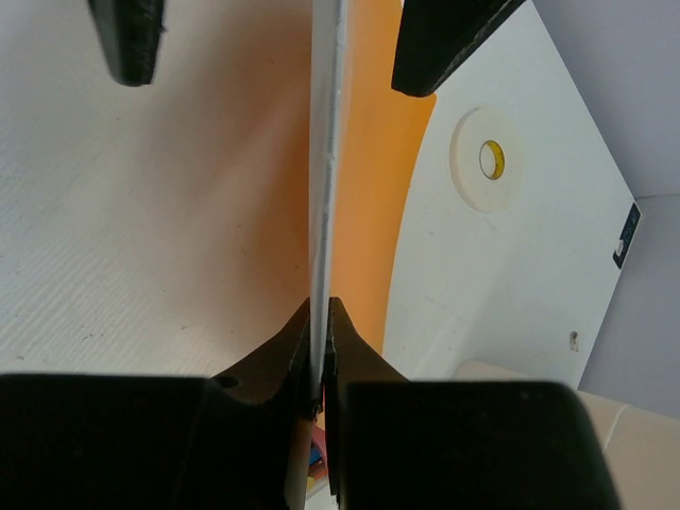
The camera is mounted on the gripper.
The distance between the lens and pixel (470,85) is 43.1cm.
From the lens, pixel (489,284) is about 45.9cm away.
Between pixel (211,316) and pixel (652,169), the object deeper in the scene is pixel (652,169).
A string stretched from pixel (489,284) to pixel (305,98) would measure 27.9cm.
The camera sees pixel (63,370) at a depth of 24.4cm.
